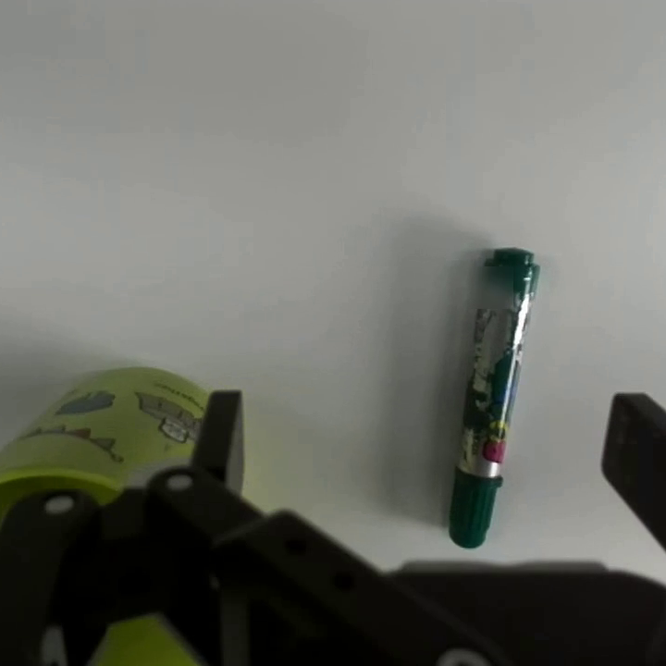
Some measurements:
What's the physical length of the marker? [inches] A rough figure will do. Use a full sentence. The object referred to as the marker is roughly 5 inches long.
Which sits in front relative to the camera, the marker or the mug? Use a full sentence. In this photo, of the marker and the mug, the one closer to the camera is the mug.
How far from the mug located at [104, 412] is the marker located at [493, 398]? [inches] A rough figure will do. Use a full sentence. The marker and the mug sit about 6 inches from each other.
